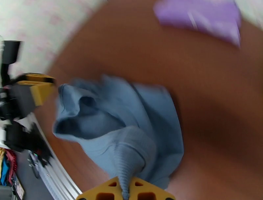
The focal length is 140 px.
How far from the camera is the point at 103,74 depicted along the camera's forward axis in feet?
1.17

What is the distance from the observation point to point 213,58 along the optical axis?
245mm

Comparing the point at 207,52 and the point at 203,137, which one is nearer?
the point at 203,137

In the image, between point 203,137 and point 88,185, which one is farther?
point 88,185

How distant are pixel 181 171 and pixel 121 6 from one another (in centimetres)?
58.7

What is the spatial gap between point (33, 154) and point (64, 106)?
319mm

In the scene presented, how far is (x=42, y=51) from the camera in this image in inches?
20.99

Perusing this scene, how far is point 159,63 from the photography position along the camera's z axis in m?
0.30

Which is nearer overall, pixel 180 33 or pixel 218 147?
pixel 218 147

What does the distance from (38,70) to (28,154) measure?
16.10 inches

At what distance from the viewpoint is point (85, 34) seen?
1.533ft

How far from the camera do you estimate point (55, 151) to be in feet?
1.19

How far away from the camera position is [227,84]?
0.724 ft

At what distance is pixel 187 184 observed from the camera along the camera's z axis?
20.8cm

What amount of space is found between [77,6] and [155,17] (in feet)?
1.53

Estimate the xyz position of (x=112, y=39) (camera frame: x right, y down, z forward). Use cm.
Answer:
(-4.8, -21.6, 38.7)

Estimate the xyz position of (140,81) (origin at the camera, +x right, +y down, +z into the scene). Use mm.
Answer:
(27, -63, 306)
